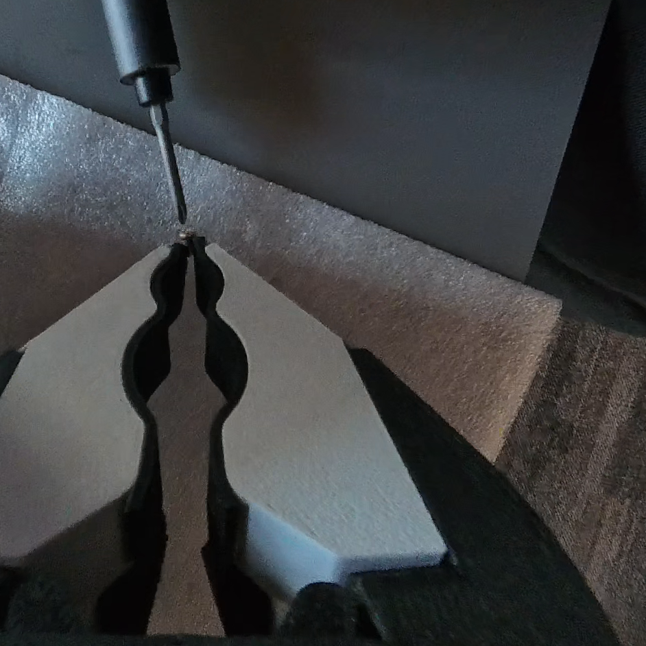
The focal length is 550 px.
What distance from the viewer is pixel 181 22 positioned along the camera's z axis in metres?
0.146

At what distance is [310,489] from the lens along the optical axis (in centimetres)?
7.5

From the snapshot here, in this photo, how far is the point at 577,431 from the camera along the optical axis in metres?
1.552

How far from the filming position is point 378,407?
89 mm

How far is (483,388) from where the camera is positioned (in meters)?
0.195

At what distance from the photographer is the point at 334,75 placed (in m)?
0.162

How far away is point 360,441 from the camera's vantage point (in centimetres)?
8.3

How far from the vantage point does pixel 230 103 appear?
0.508 ft
